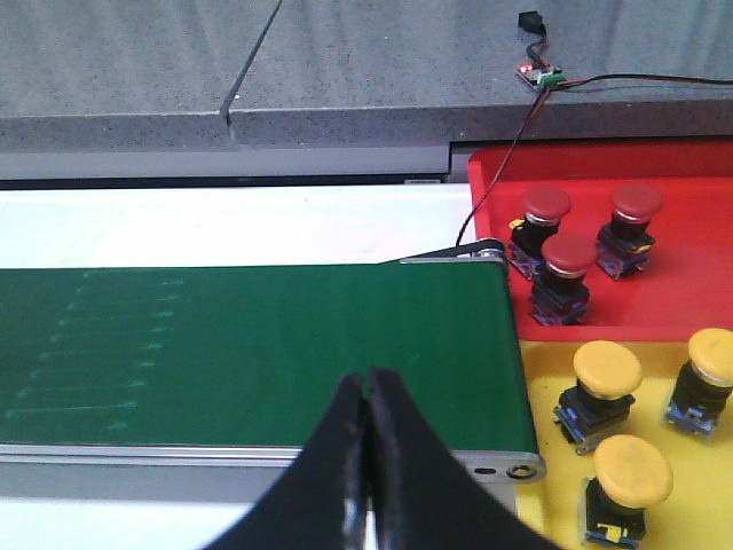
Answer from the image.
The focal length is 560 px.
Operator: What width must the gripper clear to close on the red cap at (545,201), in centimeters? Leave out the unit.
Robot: 3.6
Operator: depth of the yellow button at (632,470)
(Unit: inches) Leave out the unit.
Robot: 11.2
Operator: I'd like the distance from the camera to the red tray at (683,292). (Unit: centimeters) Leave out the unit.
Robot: 46.1
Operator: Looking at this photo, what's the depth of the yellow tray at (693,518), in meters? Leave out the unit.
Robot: 0.336
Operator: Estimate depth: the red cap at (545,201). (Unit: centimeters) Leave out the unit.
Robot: 44.2
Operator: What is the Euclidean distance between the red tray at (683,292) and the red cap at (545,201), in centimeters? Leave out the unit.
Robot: 13.9
